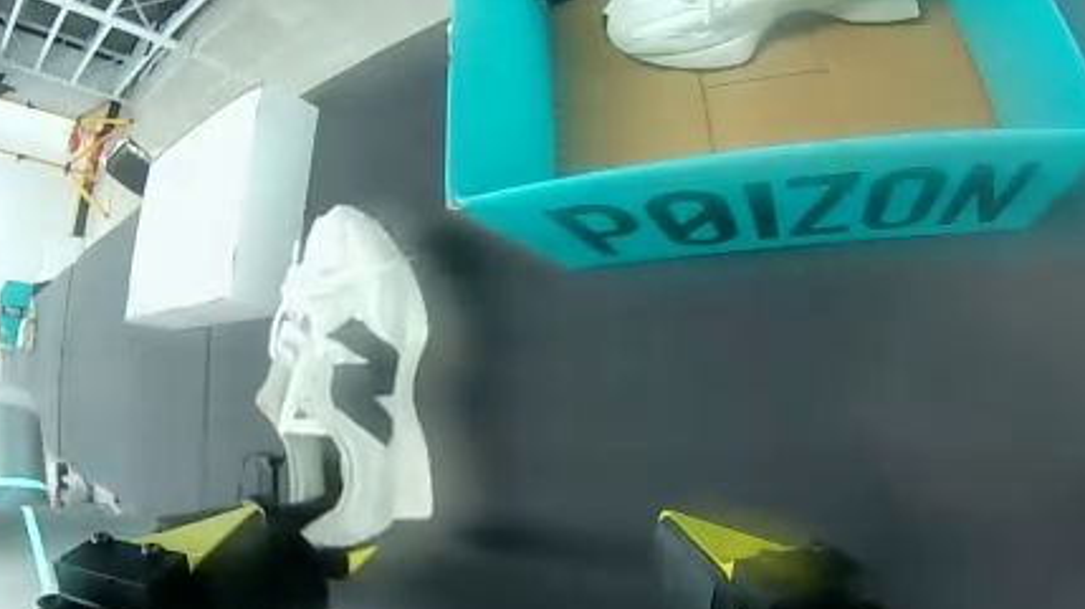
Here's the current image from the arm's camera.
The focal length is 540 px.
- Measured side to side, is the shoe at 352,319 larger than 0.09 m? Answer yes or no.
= yes
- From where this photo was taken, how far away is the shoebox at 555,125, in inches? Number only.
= 17.8
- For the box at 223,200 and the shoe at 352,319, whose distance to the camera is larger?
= box
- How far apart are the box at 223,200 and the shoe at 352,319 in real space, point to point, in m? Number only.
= 0.332
